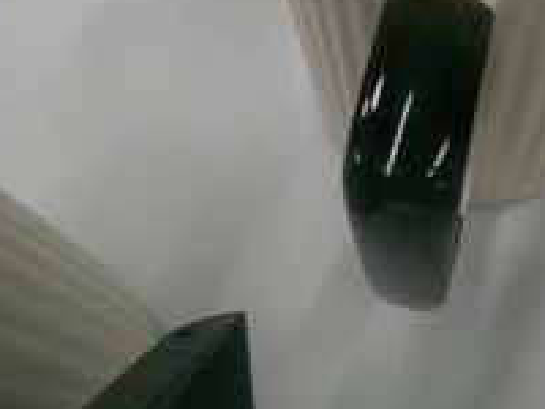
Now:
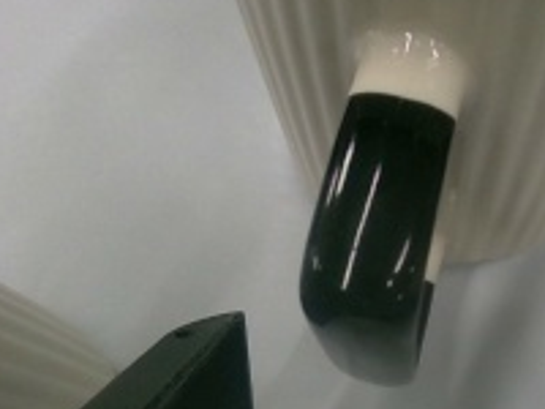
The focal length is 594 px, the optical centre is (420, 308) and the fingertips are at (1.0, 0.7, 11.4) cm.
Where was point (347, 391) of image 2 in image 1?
[362, 354]
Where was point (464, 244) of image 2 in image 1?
[492, 180]
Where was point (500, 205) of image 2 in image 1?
[527, 139]
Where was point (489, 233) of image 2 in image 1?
[516, 169]
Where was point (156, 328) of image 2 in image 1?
[187, 272]
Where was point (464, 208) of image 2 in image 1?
[493, 139]
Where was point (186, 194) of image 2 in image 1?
[214, 140]
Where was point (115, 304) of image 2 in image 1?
[147, 247]
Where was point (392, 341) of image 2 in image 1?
[431, 234]
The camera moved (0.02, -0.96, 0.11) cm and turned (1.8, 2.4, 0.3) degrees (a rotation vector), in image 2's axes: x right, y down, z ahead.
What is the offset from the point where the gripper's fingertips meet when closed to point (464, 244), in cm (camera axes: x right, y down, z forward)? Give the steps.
Same point in image 1: (492, 180)
Lens distortion: small
With the camera's turn undone = (492, 180) rotated by (-1.8, -2.4, -0.3) degrees = (466, 200)
Disparity in y = 200 − 244 = -44 px
Pixels from centre = 200 − 308 = -108 px
Depth = (focal length × move down − pixels from centre × move ahead) / disparity = (594 × (-0.96) − (-108) × 0.11) / (-44) = (-570.24 − (-11.88)) / (-44) = -558.36 / (-44) = 12.7 cm
Right of the camera = (x − centre x) × depth / focal length = (464 − 420) × 12.7 / 594 = 0.9 cm
Down from the camera = (y − centre y) × depth / focal length = (244 − 308) × 12.7 / 594 = -1.4 cm
From the fingertips = (right, down, depth) − fingertips = (0.9, -1.4, 12.7) − (1.0, 0.7, 11.4) = (-0.1, -2.1, 1.3) cm
Is that point where the fingertips would close? no
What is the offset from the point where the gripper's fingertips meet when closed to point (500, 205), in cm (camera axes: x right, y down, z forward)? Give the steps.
Same point in image 1: (527, 139)
Lens distortion: small
With the camera's turn undone = (527, 139) rotated by (-1.8, -2.4, -0.3) degrees = (500, 160)
Disparity in y = 160 − 205 = -45 px
Pixels from centre = 160 − 308 = -148 px
Depth = (focal length × move down − pixels from centre × move ahead) / disparity = (594 × (-0.96) − (-148) × 0.11) / (-45) = (-570.24 − (-16.28)) / (-45) = -553.96 / (-45) = 12.3 cm
Right of the camera = (x − centre x) × depth / focal length = (500 − 420) × 12.3 / 594 = 1.7 cm
Down from the camera = (y − centre y) × depth / focal length = (205 − 308) × 12.3 / 594 = -2.1 cm
From the fingertips = (right, down, depth) − fingertips = (1.7, -2.1, 12.3) − (1.0, 0.7, 11.4) = (0.7, -2.8, 0.9) cm
Is that point where the fingertips would close? no
